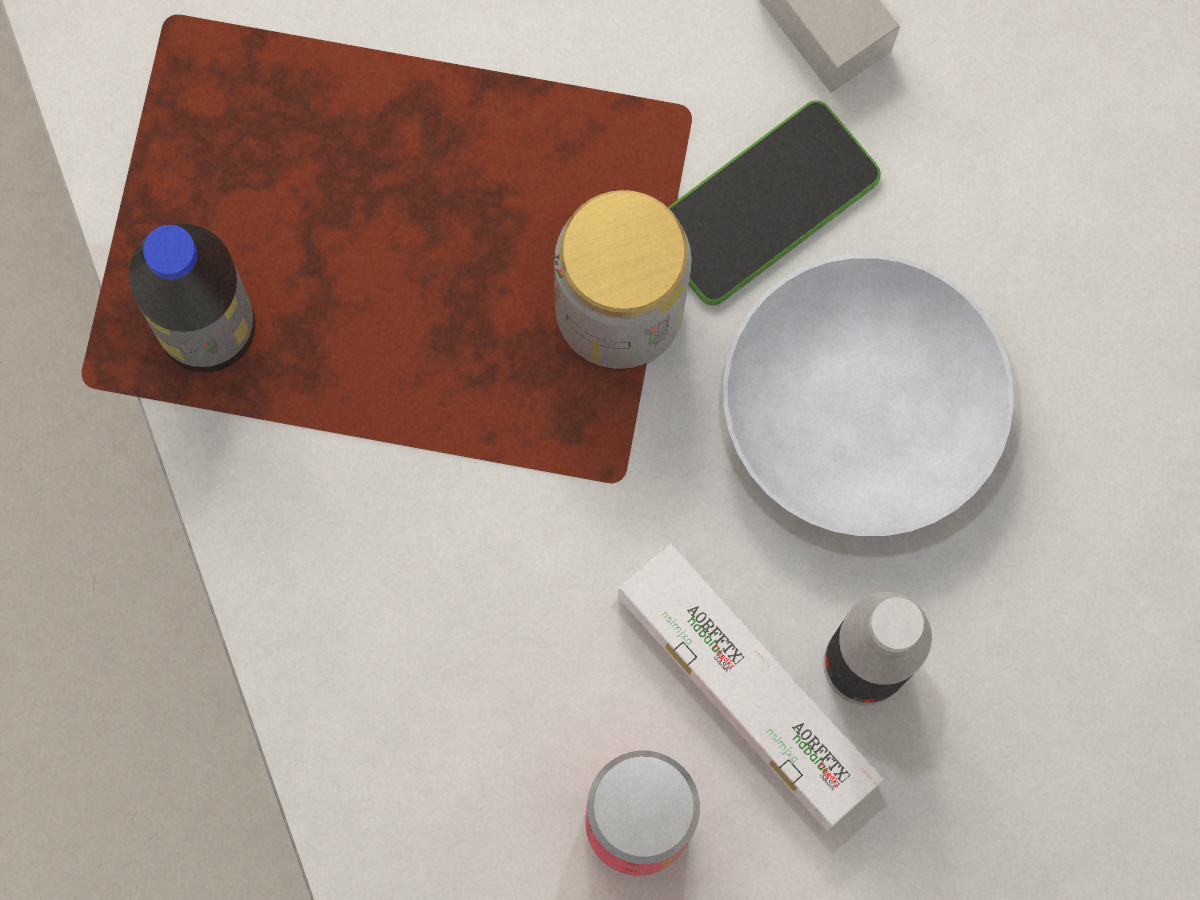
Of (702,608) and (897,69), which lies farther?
(897,69)

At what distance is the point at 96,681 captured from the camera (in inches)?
96.28

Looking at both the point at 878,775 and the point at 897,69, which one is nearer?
the point at 878,775

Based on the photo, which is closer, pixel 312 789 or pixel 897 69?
pixel 312 789

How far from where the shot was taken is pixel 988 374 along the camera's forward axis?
1713 millimetres

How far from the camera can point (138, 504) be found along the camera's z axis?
2.482 m

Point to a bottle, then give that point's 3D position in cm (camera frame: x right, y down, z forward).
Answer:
(192, 297), at (-24.4, -9.1, 160.4)

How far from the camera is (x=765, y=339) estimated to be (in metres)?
1.723

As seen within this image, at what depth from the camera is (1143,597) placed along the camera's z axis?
171.3cm

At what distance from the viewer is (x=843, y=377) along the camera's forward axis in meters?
1.737

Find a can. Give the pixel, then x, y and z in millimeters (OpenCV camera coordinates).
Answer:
[641, 812], at (24, 211, 1558)

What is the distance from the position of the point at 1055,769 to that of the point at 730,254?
391 mm

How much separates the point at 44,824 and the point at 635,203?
1068 mm

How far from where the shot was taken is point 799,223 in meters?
1.754

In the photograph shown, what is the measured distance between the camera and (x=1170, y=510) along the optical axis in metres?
1.726

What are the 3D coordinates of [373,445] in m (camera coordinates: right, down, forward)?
(-0.146, -0.003, 1.727)

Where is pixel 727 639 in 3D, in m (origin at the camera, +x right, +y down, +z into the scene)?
(0.079, 0.118, 1.667)

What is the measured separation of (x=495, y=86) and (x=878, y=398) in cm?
32.9

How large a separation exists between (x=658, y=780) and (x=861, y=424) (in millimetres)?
301
